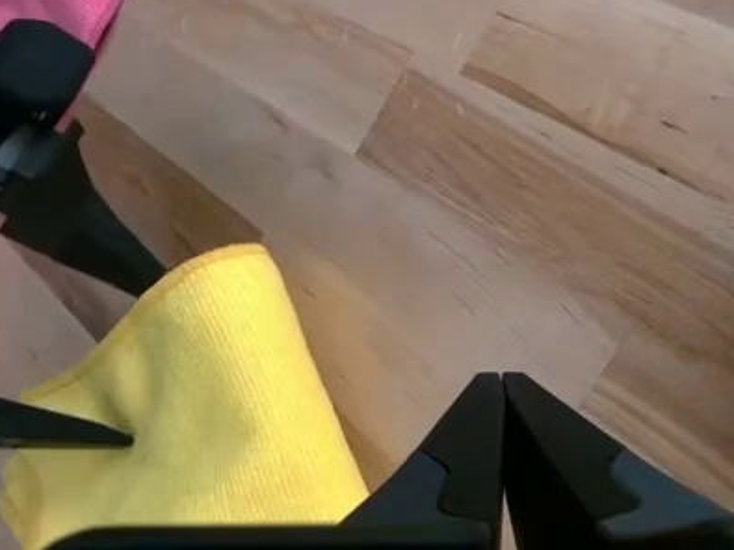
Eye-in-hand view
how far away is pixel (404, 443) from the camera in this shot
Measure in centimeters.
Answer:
roughly 20.1 cm
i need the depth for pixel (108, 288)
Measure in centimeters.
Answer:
roughly 29.3 cm
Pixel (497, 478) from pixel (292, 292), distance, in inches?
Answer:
roughly 6.9 in
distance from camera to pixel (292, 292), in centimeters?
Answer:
roughly 23.6 cm
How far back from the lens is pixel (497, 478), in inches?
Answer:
roughly 2.6 in
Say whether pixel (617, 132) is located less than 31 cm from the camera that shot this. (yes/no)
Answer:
yes
